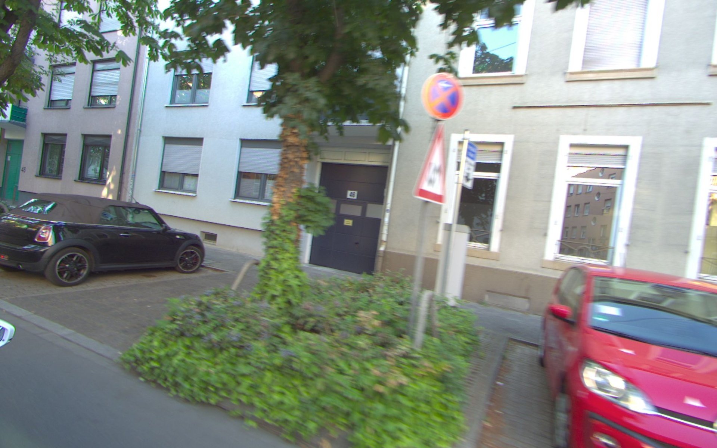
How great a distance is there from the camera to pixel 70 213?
604 cm

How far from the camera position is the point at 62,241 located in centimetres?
575

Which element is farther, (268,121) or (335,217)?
(335,217)

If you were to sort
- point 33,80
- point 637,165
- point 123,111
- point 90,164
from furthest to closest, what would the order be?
point 90,164 → point 123,111 → point 33,80 → point 637,165

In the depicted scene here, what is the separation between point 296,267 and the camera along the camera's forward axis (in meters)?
3.95

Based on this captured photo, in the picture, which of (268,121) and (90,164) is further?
(90,164)

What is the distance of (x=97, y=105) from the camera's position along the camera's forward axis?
15512 mm

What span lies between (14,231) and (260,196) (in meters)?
6.26

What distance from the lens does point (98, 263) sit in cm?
634

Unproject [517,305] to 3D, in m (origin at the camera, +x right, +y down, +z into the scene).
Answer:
(3.51, 1.55, 8.25)

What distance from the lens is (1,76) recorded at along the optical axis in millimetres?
6483

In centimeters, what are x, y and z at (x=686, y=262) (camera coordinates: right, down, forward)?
(622, 53, 702)

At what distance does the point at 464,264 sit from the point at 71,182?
17.2 m

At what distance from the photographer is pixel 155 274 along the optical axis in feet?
25.3

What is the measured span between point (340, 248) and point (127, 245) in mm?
5531

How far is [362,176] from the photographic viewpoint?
10.7m

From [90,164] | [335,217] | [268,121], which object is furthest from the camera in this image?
[90,164]

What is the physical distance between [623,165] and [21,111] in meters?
23.9

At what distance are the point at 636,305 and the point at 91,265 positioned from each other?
322 inches

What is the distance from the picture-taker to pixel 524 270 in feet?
27.0

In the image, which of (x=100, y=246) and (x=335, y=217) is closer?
(x=335, y=217)

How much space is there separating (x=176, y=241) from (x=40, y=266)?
2.45 meters

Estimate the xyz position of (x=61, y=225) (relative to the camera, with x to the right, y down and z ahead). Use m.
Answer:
(-4.77, -0.13, 5.88)
